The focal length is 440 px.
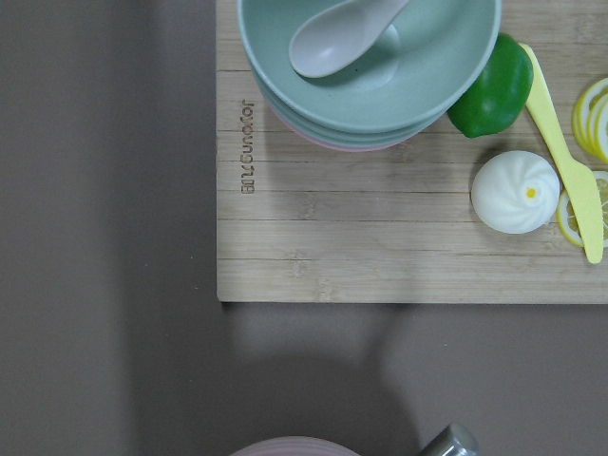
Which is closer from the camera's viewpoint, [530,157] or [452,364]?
[530,157]

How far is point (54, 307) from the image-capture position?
0.36 m

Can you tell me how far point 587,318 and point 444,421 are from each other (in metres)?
0.14

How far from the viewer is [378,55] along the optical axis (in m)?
0.28

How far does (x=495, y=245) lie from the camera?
33.6cm

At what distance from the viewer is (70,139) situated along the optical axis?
34.9 centimetres

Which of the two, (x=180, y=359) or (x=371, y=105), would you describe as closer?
(x=371, y=105)

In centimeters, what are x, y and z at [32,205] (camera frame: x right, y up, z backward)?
(-21.9, 1.7, -35.2)

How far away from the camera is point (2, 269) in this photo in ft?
1.16

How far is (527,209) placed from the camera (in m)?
0.30

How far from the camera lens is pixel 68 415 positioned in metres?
0.36

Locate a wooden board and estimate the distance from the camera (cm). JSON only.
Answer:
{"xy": [380, 238], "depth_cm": 33.6}

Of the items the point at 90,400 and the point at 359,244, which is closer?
the point at 359,244

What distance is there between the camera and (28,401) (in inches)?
14.17

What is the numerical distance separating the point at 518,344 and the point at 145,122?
34.8cm

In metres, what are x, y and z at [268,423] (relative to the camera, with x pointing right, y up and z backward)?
(-0.030, -0.161, -0.360)

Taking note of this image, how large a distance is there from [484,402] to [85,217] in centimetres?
35.6

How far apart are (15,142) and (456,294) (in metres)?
0.37
